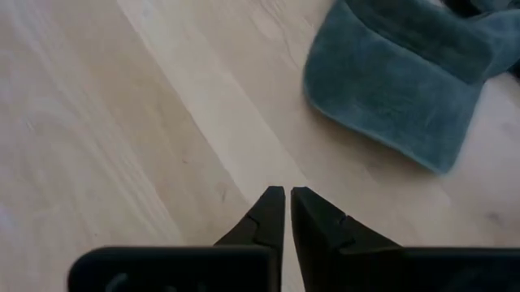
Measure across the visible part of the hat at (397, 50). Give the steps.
Actual span ≈ 14.8 cm
Endpoints: (327, 15), (479, 92)
Apparent span = √((479 - 327)² + (92 - 15)²) = 170 px
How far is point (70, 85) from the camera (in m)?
0.193
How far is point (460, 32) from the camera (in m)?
0.193
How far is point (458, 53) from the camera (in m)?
0.197
